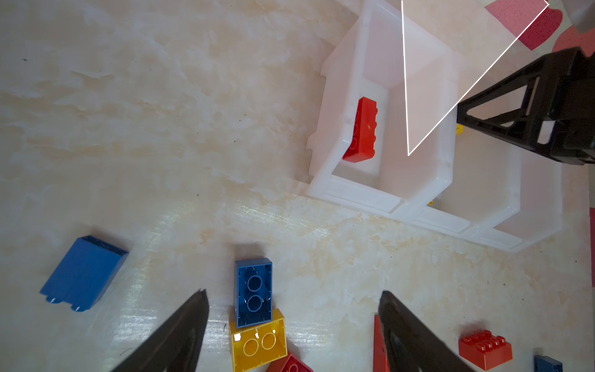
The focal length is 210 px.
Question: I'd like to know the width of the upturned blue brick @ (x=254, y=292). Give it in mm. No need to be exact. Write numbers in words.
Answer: thirty-two millimetres

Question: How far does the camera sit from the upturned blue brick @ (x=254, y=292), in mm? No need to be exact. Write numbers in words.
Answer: one hundred eighty-seven millimetres

